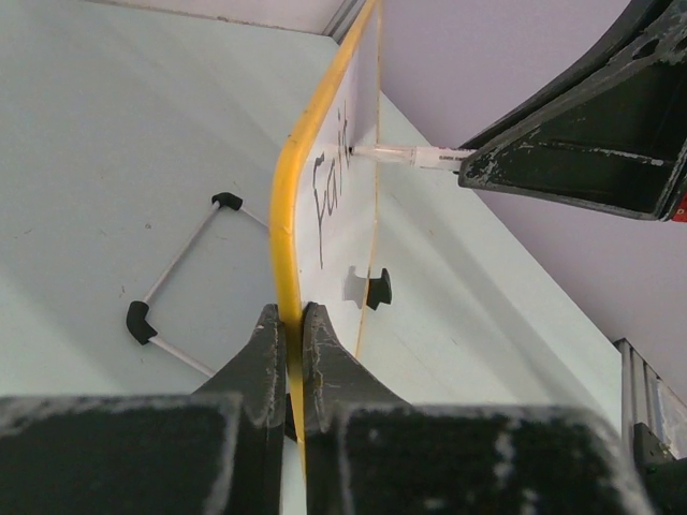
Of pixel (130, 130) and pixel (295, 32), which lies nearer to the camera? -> Pixel (130, 130)
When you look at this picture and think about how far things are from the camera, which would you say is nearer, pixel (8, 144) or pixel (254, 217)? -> Pixel (8, 144)
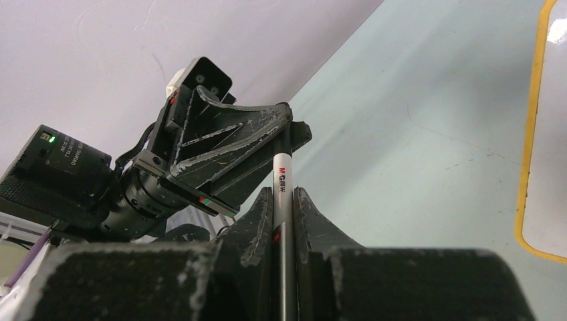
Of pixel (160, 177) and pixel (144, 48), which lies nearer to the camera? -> Pixel (160, 177)
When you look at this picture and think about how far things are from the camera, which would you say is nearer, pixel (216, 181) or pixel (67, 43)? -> Pixel (216, 181)
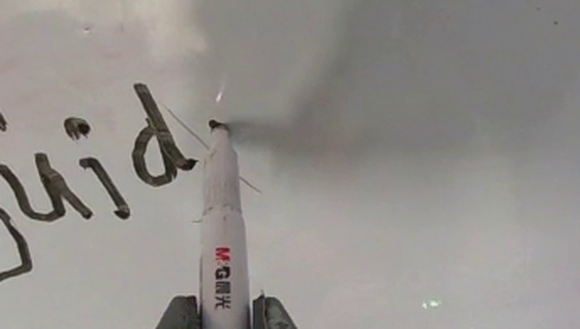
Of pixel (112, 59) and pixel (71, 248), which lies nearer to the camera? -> Pixel (112, 59)
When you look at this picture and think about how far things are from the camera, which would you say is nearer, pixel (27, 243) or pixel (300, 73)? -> Pixel (300, 73)
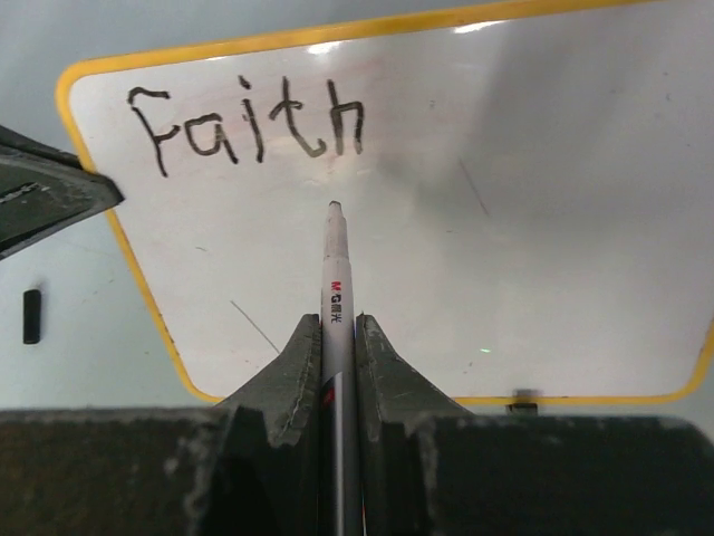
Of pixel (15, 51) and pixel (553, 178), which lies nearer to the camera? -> Pixel (553, 178)
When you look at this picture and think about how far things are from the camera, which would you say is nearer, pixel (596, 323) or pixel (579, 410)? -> Pixel (596, 323)
